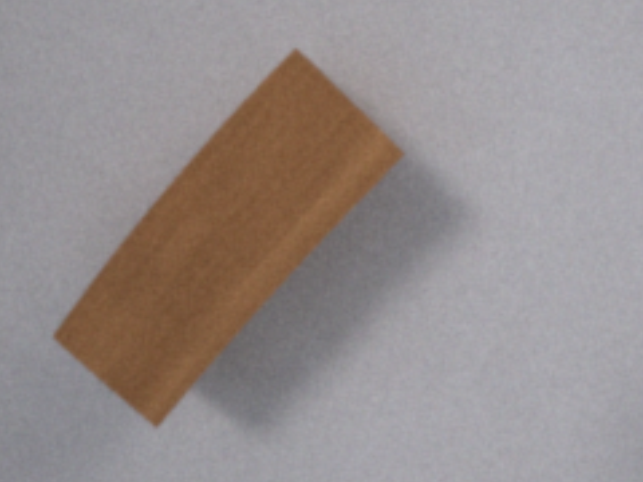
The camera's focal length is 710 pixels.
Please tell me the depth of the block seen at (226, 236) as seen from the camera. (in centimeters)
Approx. 12.6 cm.
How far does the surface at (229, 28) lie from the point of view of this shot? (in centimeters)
Approx. 14.5 cm.
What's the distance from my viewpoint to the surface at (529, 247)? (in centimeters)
Approx. 15.0 cm.
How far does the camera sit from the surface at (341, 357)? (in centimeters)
Approx. 15.5 cm.
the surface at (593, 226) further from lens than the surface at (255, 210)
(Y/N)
Y.
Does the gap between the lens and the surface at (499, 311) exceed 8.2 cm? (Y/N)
Y.
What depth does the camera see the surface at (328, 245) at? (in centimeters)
Approx. 15.1 cm.
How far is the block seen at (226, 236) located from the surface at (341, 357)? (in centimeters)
Approx. 4.5 cm.
